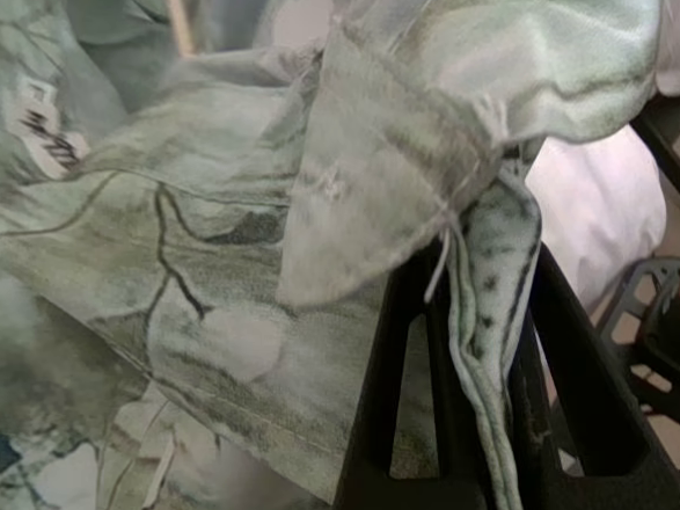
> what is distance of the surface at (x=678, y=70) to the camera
105.1 cm
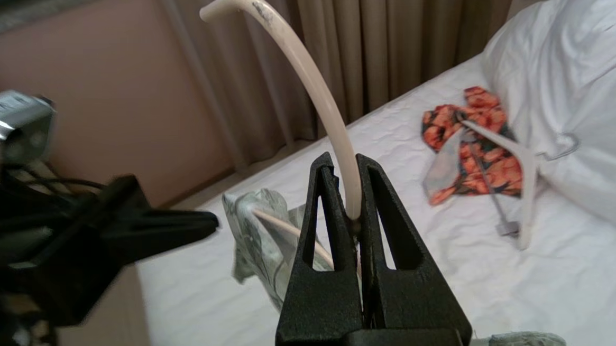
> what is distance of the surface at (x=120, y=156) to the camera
159.0 cm
